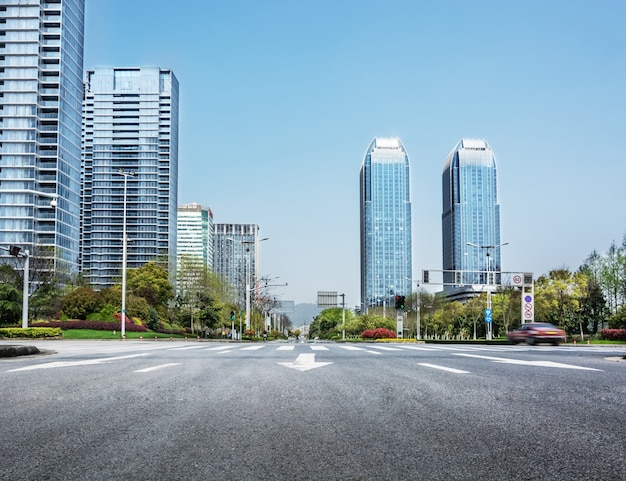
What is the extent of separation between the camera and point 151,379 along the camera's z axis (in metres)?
7.62

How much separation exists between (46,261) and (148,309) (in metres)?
13.7

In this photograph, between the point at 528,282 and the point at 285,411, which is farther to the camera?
the point at 528,282

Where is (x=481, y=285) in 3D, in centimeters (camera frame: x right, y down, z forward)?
(1727, 461, 6581)

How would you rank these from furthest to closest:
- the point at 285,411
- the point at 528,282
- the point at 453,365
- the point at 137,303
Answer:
the point at 137,303 → the point at 528,282 → the point at 453,365 → the point at 285,411

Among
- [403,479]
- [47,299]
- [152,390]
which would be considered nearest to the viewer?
[403,479]

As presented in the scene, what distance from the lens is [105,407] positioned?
524cm

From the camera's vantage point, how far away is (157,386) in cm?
679

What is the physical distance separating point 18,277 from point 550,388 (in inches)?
2241

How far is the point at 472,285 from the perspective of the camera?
61.3m

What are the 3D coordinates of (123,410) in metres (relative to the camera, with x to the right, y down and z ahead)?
(-1.50, 1.35, 5.09)

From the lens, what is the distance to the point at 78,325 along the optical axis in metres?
54.5

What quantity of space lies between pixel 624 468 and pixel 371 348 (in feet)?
61.3

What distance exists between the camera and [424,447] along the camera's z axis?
367 centimetres

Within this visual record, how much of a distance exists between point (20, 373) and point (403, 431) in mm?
6534

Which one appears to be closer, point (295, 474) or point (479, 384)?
point (295, 474)

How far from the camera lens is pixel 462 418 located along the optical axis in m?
4.58

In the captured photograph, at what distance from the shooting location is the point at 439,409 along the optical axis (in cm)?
500

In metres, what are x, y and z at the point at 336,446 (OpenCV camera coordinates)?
(0.14, 1.20, 3.73)

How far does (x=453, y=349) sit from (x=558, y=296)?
5520 cm

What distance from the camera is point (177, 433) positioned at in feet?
13.5

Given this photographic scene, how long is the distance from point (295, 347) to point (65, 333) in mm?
32328

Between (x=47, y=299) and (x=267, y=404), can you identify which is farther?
(x=47, y=299)
